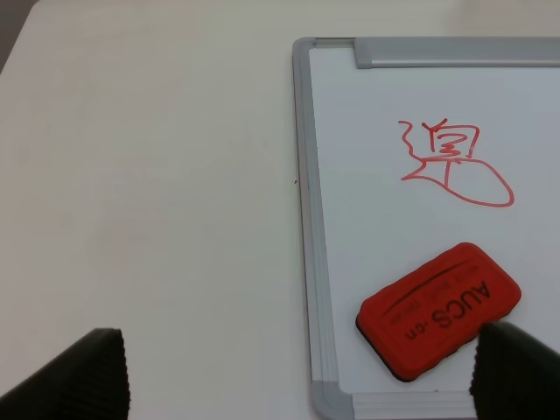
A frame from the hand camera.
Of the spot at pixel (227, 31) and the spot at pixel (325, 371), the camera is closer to the spot at pixel (325, 371).
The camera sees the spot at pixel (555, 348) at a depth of 37 centimeters.
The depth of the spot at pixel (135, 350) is 36 centimeters.
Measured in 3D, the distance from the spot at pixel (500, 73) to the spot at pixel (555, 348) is 30 centimeters.
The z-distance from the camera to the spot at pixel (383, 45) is 57 centimeters.
